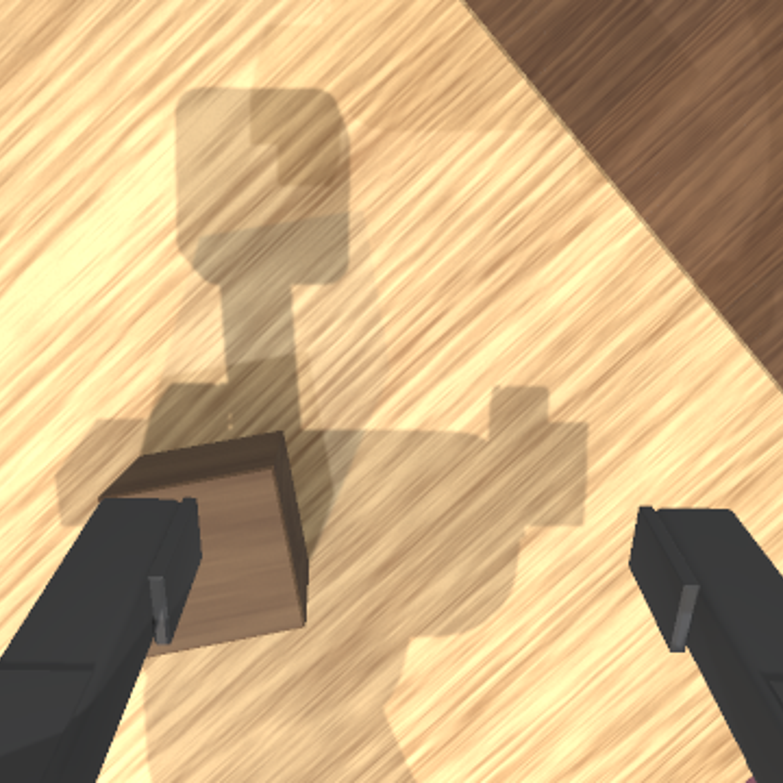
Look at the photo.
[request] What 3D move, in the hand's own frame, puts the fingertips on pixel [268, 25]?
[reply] It's 1.6in to the left, 3.3in up and 6.1in forward.
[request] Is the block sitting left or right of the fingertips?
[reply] Left, that's it.
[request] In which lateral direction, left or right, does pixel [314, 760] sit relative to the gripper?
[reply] Hmm, left.
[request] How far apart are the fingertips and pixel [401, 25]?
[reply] Approximately 7.0in.
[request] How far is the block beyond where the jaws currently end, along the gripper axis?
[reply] Still 2.7in.
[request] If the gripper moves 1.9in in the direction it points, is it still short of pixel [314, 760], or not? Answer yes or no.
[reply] Yes
